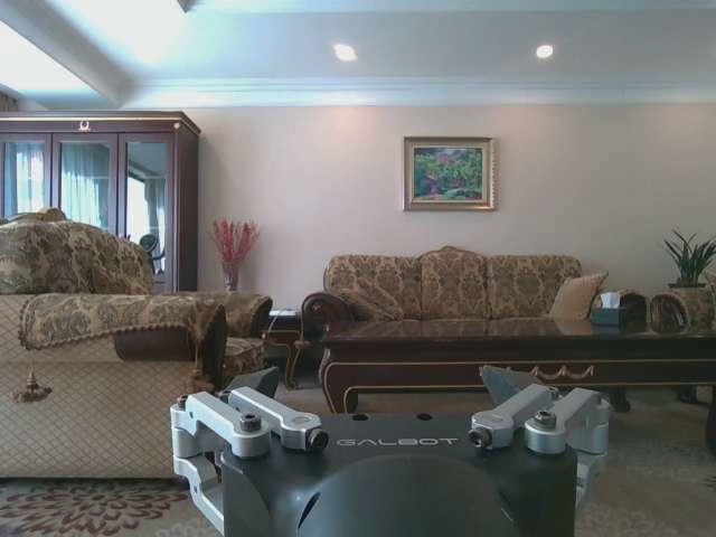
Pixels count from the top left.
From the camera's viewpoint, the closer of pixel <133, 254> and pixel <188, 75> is pixel <133, 254>.
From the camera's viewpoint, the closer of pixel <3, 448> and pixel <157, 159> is pixel <3, 448>.
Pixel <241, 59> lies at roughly 11 feet from the camera.
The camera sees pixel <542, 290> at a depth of 11 feet.
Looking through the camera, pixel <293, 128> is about 12 feet away.
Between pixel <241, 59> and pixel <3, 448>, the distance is 10 feet.
